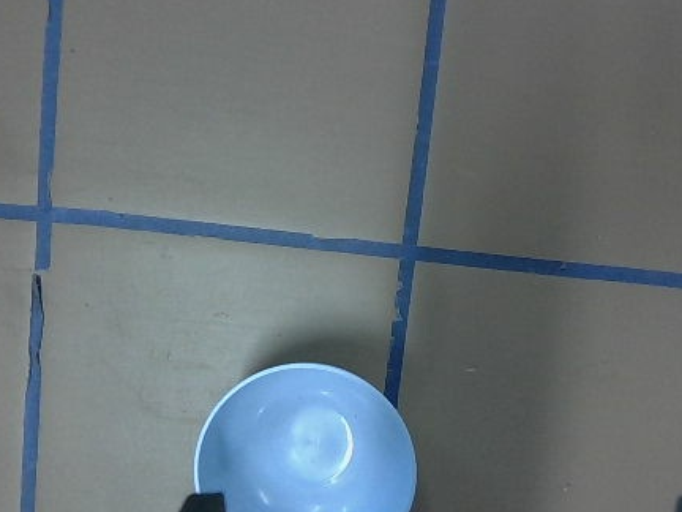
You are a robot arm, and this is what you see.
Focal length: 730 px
<question>The point at <38, 81> and the blue bowl located at <307, 471>: distance (cm)? No need to be exact. Number only.</question>
<answer>31</answer>
<question>distance from the point at <438, 386> to the point at <444, 484> (cm)? No need to be exact. Number only.</question>
<answer>7</answer>
<question>Give the depth of the blue bowl located at <307, 471> relative to the camera. (in cm) No need to be exact. Number only.</question>
<answer>49</answer>
<question>How far is the point at <371, 289> from where the picture was taken (cm)? No need to be exact. Number only.</question>
<answer>49</answer>
<question>Let me know whether the point at <38, 81> is farther from the camera than 20 centimetres.</question>
<answer>yes</answer>
